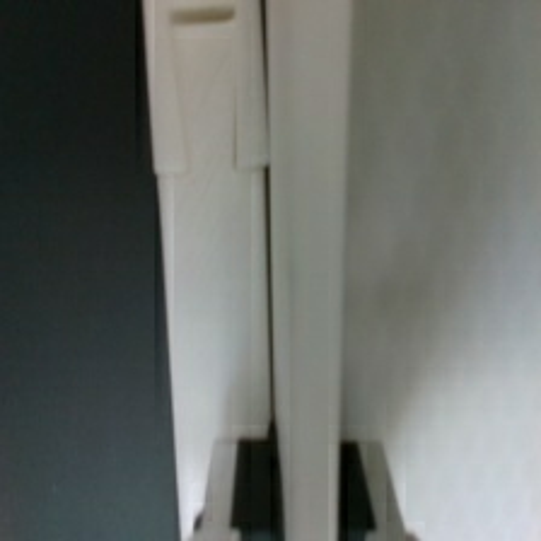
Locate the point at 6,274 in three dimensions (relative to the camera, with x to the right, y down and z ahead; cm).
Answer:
(-7.3, 0.1, 10.4)

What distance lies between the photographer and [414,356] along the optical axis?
0.085 m

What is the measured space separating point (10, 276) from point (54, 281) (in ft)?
0.039

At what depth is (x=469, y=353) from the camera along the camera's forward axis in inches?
3.36

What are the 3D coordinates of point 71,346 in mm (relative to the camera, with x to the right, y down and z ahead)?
(-57, 13, 108)

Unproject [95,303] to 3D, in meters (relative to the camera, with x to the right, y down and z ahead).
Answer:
(-0.049, 0.006, 0.106)

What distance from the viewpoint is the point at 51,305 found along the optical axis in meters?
0.106

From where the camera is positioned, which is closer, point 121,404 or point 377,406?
point 377,406

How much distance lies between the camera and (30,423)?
0.111 m

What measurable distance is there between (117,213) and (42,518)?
60mm

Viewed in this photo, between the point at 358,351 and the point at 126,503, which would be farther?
the point at 126,503

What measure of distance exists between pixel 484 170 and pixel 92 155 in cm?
9.3

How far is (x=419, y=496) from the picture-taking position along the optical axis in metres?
0.091

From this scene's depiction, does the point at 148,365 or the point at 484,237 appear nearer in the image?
the point at 484,237

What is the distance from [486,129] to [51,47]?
0.101 metres

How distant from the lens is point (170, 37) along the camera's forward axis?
0.062 m

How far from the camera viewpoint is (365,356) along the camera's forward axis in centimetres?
8.5

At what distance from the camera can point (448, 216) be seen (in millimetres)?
81

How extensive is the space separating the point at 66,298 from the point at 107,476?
0.106 ft

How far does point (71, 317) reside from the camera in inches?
4.19

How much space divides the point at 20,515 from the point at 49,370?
3.0cm
